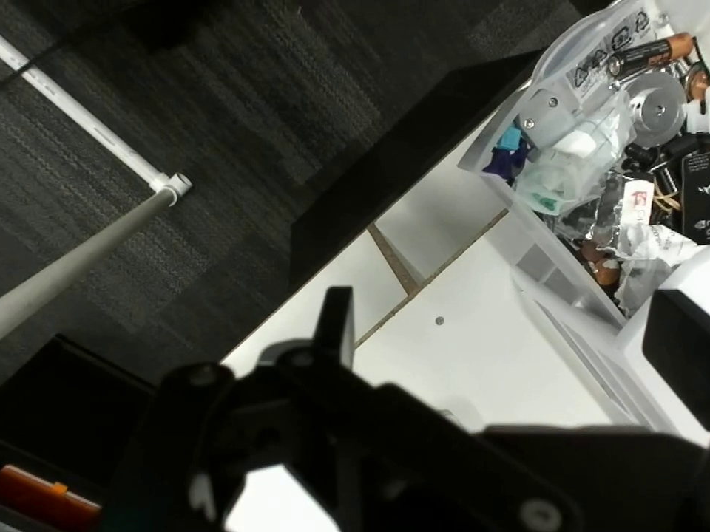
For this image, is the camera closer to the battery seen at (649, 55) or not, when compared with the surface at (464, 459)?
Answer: No
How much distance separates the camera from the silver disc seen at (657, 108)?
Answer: Maybe 32 cm.
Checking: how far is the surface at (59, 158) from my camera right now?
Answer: Somewhere near 117 cm.
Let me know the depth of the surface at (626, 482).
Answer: 8 cm from the camera.
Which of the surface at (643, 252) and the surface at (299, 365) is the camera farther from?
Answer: The surface at (643, 252) sits farther back.
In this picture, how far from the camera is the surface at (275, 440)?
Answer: It's about 12 cm away.
